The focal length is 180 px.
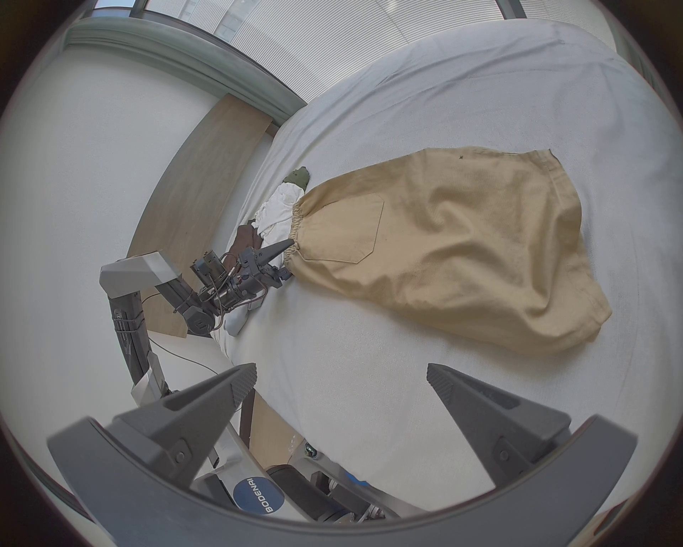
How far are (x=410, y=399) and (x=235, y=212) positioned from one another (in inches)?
44.78

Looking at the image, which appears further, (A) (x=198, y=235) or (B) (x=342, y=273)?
(A) (x=198, y=235)

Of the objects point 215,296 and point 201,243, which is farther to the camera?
point 201,243

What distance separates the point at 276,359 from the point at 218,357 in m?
0.92

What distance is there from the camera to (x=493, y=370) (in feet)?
0.45

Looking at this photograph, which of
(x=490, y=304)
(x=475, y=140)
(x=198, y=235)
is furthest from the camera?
(x=198, y=235)

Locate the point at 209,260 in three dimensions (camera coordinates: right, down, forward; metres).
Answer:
(-0.254, -0.026, 0.309)

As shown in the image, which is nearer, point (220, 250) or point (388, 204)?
point (388, 204)

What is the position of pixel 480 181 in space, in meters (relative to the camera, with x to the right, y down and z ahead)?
(0.168, -0.113, 0.175)

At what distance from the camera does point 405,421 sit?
17.7 centimetres

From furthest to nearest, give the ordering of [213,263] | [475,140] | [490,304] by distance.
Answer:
1. [213,263]
2. [475,140]
3. [490,304]

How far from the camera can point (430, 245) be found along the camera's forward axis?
0.642 feet

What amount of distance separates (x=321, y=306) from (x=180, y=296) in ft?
0.92

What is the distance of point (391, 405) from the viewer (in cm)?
19.6

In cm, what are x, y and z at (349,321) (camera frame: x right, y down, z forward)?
(1.3, 7.1, 27.7)

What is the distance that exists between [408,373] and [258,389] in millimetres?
379

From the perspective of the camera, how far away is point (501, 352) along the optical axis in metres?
0.14

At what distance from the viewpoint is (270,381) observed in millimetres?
365

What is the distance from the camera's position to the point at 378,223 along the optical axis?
263mm

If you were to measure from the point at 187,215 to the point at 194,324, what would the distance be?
30.48 inches

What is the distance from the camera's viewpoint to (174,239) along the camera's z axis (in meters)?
0.71

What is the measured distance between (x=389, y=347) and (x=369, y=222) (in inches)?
7.05

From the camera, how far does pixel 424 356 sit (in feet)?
0.63
